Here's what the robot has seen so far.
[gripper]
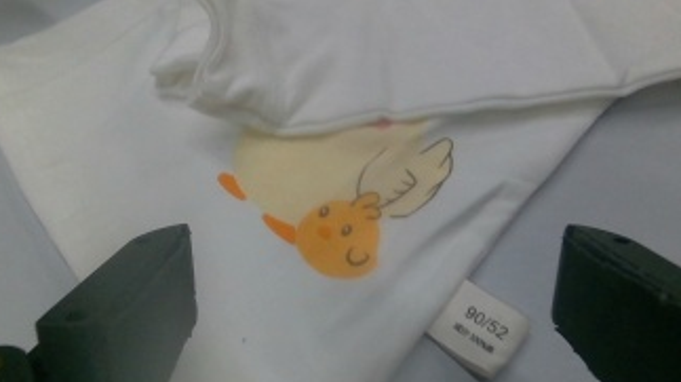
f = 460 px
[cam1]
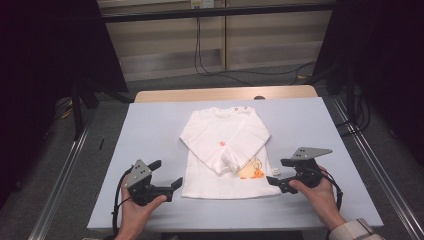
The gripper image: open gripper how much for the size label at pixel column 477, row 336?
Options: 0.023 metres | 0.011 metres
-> 0.023 metres
